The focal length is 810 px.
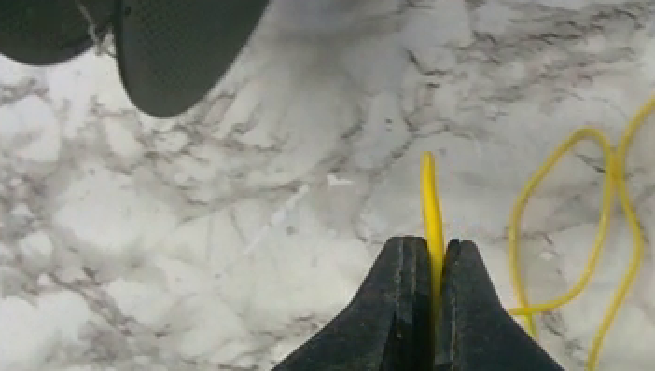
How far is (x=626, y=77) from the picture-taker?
0.333 m

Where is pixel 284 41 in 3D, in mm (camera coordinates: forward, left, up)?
(480, 23, 84)

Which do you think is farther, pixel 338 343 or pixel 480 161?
pixel 480 161

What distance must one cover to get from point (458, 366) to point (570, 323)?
26.7 cm

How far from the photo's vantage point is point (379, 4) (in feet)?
1.428

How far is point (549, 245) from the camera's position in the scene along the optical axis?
0.347 m

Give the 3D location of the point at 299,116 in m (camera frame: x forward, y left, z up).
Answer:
(0.462, 0.014, 0.039)

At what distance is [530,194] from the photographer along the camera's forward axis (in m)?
0.356

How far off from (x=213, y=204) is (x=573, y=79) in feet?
0.779

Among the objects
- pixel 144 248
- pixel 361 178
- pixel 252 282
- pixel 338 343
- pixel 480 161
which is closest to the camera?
pixel 338 343

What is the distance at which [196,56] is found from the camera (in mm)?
356

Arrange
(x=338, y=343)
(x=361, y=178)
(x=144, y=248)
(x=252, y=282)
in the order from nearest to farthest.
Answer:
1. (x=338, y=343)
2. (x=361, y=178)
3. (x=252, y=282)
4. (x=144, y=248)

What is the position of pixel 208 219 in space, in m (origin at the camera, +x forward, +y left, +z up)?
(0.500, 0.068, -0.019)

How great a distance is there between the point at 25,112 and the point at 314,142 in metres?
0.305

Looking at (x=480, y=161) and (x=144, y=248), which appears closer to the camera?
(x=480, y=161)

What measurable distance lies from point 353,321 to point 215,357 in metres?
0.388

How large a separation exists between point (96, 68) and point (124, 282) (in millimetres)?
161

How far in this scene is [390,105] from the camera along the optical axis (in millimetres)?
419

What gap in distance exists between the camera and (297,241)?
1.473 feet

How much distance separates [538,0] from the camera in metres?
0.368

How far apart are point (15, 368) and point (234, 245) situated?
227 mm

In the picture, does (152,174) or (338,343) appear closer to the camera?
(338,343)

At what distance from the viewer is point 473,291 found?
0.111m
